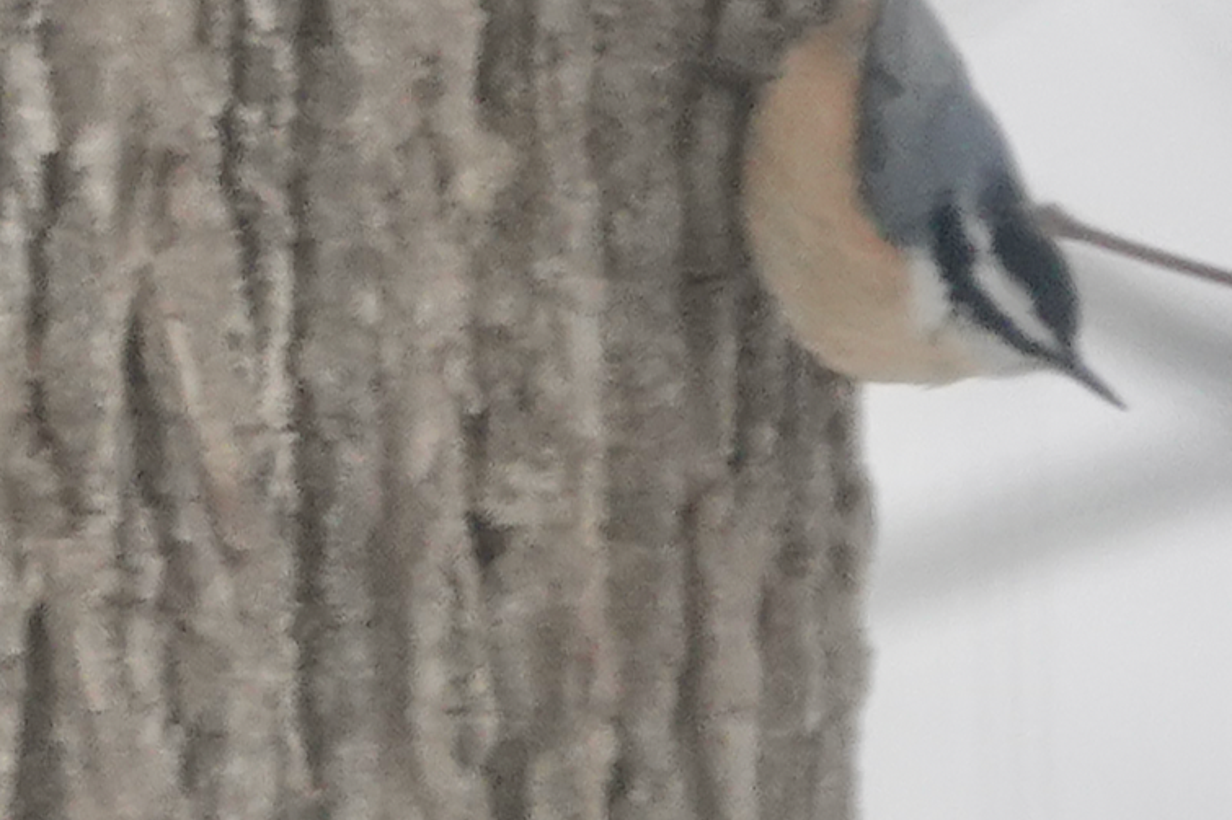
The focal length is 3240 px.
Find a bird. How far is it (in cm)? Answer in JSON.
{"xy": [901, 206], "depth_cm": 63.8}
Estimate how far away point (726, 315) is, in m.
0.625
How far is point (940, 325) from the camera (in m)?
0.637
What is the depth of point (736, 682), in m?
0.628
